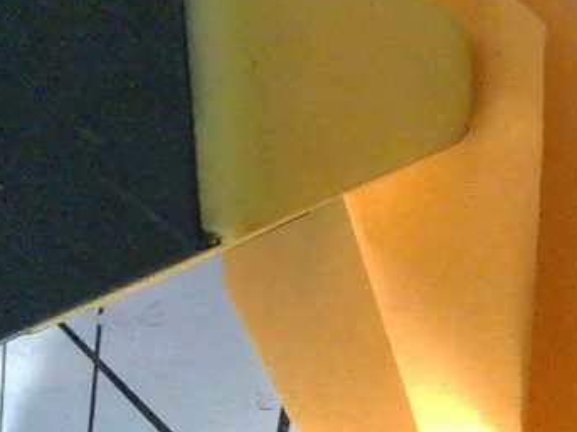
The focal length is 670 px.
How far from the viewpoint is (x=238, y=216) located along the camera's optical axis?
6.7 centimetres

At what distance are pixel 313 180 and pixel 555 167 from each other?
4.3 cm

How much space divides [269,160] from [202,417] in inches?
4.80

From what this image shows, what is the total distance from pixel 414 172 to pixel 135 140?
0.053m

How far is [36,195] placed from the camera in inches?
2.72

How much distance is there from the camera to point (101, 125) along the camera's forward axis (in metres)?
0.068

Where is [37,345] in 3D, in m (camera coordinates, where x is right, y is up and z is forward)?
(-0.102, -0.053, 0.275)

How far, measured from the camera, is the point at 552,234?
0.094 m

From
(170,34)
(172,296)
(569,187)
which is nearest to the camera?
(170,34)

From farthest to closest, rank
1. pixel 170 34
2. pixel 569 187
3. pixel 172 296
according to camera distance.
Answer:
pixel 172 296, pixel 569 187, pixel 170 34

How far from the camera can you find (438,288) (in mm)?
105

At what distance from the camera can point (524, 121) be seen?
9.3 cm

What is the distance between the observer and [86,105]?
0.068 meters

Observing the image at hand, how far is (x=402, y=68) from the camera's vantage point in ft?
0.254

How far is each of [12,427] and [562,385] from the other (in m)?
0.281

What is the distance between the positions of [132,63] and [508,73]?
0.054 metres

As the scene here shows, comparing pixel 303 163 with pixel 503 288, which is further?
pixel 503 288

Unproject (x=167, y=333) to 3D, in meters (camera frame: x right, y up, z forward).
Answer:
(-0.034, -0.033, 0.188)

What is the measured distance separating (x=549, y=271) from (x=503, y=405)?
22 mm

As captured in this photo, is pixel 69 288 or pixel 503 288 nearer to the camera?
pixel 69 288

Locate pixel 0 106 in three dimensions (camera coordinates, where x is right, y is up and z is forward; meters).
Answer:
(-0.028, 0.011, 0.069)

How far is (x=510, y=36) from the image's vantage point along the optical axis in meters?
0.095

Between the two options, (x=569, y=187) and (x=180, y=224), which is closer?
(x=180, y=224)
